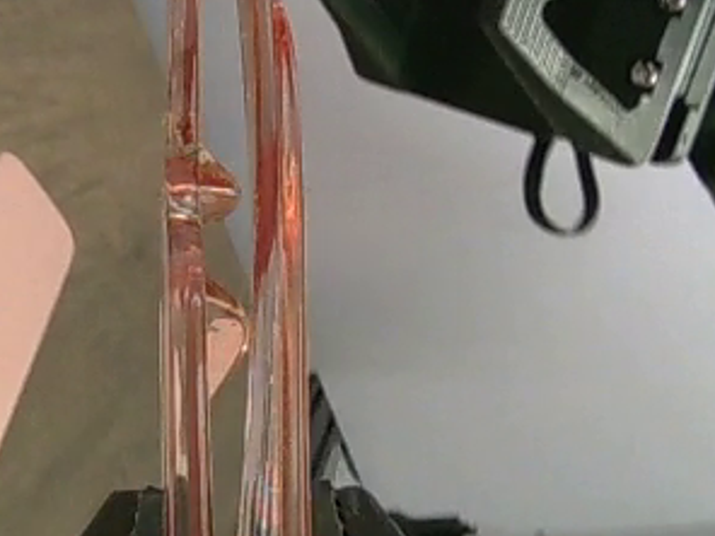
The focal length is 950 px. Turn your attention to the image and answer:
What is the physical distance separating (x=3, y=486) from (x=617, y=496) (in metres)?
0.59

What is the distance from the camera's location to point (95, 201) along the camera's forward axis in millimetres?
580

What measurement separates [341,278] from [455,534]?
325 millimetres

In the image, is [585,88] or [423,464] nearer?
[585,88]

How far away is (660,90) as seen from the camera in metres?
0.27

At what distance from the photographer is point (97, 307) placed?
548mm

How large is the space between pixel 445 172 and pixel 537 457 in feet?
0.88

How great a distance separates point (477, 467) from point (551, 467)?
0.210 feet

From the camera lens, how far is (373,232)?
2.687 feet

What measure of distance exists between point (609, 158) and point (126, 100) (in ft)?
1.53

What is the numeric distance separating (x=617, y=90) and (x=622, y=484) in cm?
65.8

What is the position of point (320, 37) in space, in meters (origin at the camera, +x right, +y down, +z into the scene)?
(-0.031, -0.189, 0.768)

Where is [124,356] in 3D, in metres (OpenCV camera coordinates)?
(-0.141, 0.053, 0.563)

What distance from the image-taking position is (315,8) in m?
0.76

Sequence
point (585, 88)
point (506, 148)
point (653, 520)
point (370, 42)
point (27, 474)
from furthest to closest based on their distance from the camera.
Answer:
point (653, 520) > point (506, 148) > point (27, 474) > point (370, 42) > point (585, 88)

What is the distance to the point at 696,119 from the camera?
11.42 inches

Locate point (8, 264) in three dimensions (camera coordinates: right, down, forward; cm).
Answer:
(-16.1, -0.1, 42.2)

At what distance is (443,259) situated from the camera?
819mm

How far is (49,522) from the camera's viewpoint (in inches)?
17.74

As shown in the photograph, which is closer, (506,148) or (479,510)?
(506,148)

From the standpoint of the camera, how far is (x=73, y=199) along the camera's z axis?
55.7cm

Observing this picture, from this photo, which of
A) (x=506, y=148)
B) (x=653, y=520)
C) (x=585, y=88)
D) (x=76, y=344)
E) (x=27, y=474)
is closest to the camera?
(x=585, y=88)

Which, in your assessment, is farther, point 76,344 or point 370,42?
point 76,344
